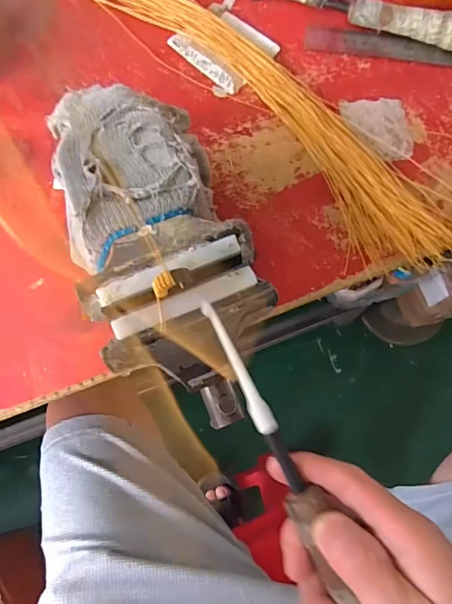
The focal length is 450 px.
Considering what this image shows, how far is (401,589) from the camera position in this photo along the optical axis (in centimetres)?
19.3

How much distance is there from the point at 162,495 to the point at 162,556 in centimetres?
6.9

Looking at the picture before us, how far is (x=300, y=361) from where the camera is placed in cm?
114.1

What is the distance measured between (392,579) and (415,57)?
1.485ft

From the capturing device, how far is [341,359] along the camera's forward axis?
113.6cm

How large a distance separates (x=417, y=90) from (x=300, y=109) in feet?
0.385

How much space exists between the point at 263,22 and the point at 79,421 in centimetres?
46.6

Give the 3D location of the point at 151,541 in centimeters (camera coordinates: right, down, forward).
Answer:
(-7.3, 23.2, 42.0)

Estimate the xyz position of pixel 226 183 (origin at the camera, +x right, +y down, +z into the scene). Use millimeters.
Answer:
(1, -106, 410)

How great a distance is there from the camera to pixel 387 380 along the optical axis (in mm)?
1095

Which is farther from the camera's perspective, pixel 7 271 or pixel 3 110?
pixel 3 110

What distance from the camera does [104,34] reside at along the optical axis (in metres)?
0.461

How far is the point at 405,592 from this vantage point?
0.192 meters

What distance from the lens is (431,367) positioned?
3.526ft

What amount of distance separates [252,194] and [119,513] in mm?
334

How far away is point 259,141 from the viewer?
0.422 metres

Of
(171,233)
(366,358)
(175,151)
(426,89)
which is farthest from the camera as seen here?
(366,358)

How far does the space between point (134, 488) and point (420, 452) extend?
808 millimetres

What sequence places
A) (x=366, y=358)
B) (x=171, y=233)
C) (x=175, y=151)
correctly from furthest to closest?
(x=366, y=358)
(x=175, y=151)
(x=171, y=233)

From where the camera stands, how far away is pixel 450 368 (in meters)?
1.087

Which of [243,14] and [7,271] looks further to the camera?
[243,14]

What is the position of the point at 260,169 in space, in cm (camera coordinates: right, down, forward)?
(3.1, -12.0, 41.3)

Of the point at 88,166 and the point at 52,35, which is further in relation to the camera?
the point at 52,35
